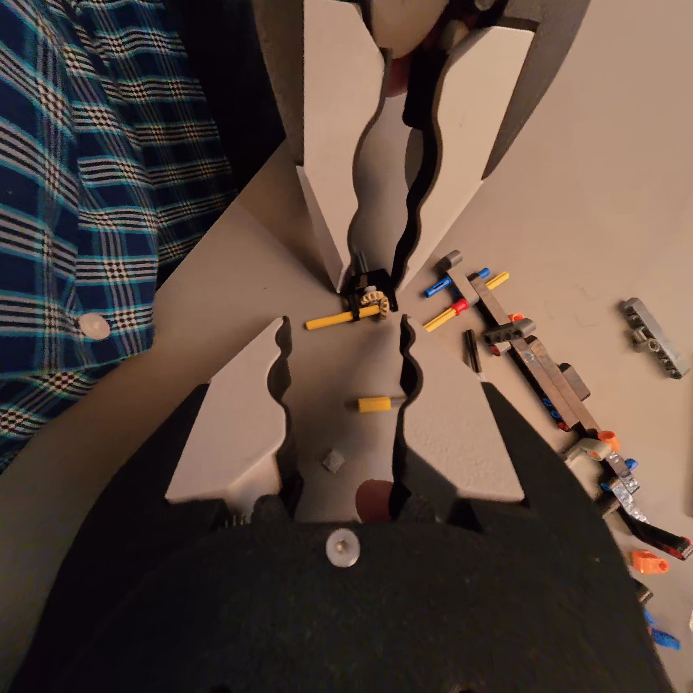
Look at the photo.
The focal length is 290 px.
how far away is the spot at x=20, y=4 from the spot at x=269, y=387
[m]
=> Approximately 0.125m.
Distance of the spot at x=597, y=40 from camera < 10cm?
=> No.
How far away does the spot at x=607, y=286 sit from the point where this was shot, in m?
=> Its depth is about 0.183m.
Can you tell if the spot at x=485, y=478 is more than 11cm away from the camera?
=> No.
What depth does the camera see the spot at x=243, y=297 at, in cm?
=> I'd estimate 15.4cm.
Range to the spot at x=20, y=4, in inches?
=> I'd say 3.1in.
